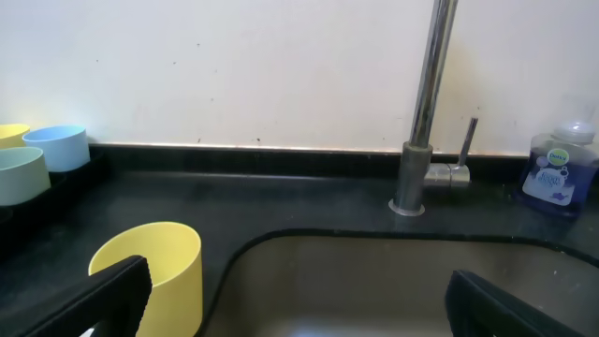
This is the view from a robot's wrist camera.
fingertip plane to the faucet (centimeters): 27.2
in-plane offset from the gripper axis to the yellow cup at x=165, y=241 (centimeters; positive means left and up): (+11.6, -10.1)
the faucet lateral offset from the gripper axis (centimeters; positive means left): -15.0
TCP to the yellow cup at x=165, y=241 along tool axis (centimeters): 13.0
